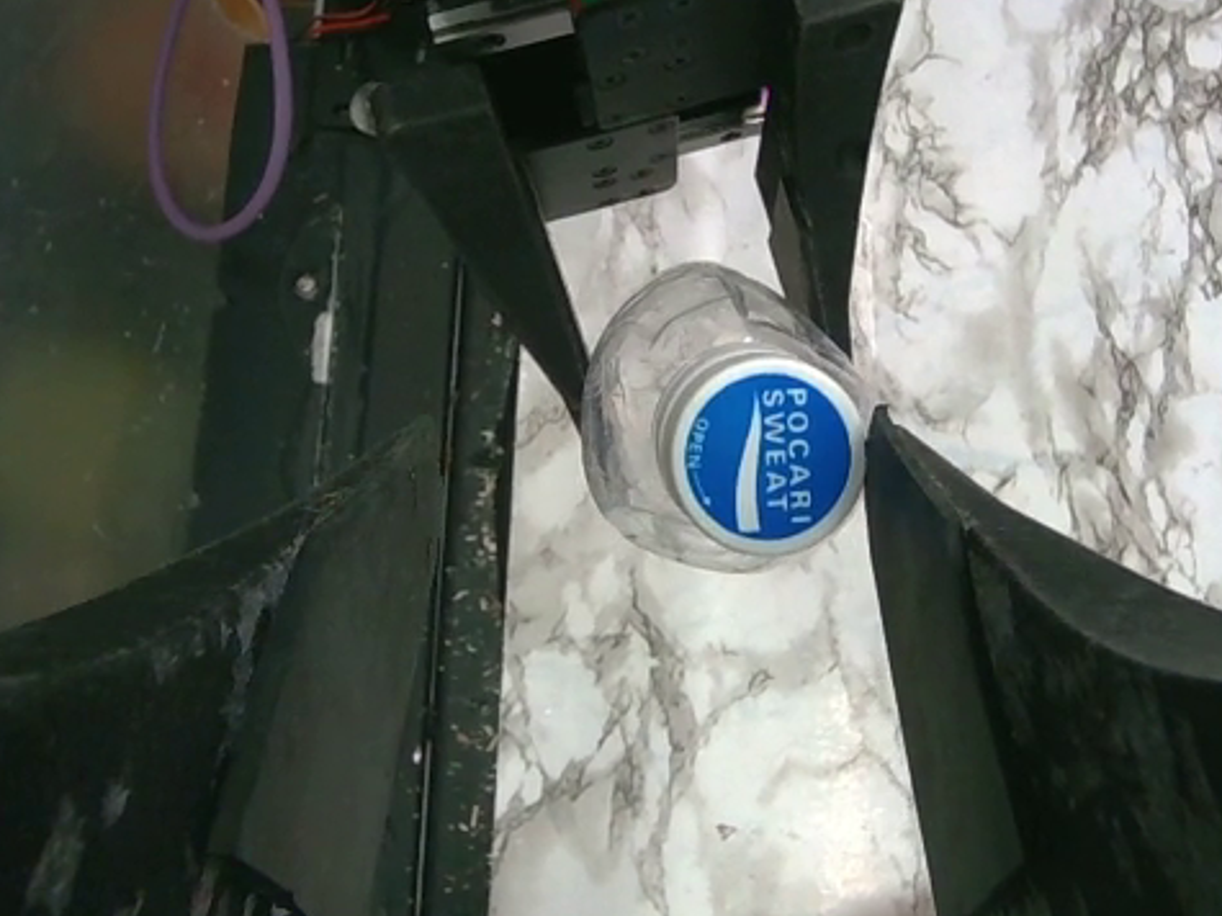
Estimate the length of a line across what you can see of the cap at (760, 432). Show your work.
True size ≈ 2.9 cm
Endpoints: (760, 353), (760, 554)
Apparent size = 554 − 353 = 201 px
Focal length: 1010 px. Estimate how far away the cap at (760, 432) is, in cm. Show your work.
Distance from the camera = focal length × true size ÷ apparent size = 1010 × 2.9 ÷ 201 = 14.6 cm
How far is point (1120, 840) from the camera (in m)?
0.064
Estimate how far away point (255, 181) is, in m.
0.528
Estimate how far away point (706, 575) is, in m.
0.490
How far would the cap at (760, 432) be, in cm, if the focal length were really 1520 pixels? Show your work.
Distance from the camera = focal length × true size ÷ apparent size = 1520 × 2.9 ÷ 201 = 21.9 cm
